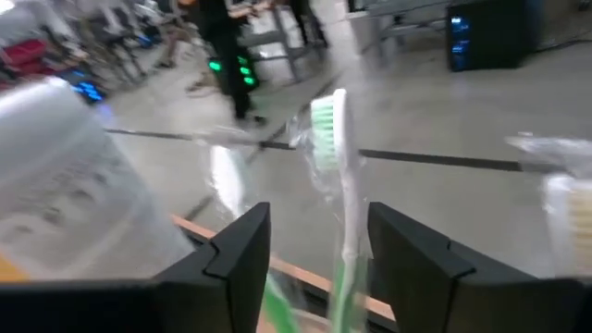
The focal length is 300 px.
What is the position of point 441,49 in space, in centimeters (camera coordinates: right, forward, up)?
(131.9, 267.0, 103.4)

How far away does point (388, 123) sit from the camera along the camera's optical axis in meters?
1.986

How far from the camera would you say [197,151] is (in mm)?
2589

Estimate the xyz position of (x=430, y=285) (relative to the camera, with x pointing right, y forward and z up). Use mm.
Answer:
(31, 68, -27)

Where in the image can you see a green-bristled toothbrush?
(350, 185)

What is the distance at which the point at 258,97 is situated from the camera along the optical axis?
3.132 m

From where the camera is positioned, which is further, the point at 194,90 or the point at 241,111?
the point at 194,90

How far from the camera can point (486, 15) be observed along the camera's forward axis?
1.962 meters

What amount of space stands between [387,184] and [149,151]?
2.378 metres

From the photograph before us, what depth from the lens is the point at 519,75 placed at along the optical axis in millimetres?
1952

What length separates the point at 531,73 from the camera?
6.315 ft

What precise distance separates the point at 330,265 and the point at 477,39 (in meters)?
1.902

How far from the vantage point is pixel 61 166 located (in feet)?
0.539

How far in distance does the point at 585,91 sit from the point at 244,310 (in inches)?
89.29

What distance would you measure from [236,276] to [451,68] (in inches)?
104.39

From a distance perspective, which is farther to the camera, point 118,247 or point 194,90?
point 194,90

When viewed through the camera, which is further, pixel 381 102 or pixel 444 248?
pixel 381 102

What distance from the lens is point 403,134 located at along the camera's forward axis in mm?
1835
